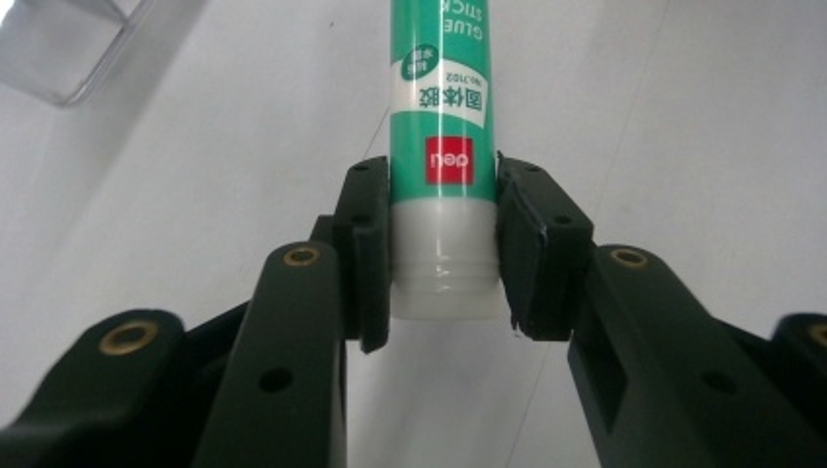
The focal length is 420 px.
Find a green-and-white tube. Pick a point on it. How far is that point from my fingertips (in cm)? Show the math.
Where the fingertips would meet: at (432, 215), depth ≈ 10.8 cm
Green-and-white tube: at (443, 174), depth ≈ 8.3 cm
Forward = object depth - fingertip depth = 8.3 - 10.8 = -2.5 cm
Right of the fingertips ≈ 0.1 cm
Down from the fingertips ≈ -0.7 cm
Distance = sqrt(forward^2 + right^2 + down^2) = sqrt((-2.5)^2 + 0.1^2 + (-0.7)^2) = 2.6 cm
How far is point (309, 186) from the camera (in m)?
0.16
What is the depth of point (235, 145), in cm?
16.5
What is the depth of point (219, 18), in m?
0.18
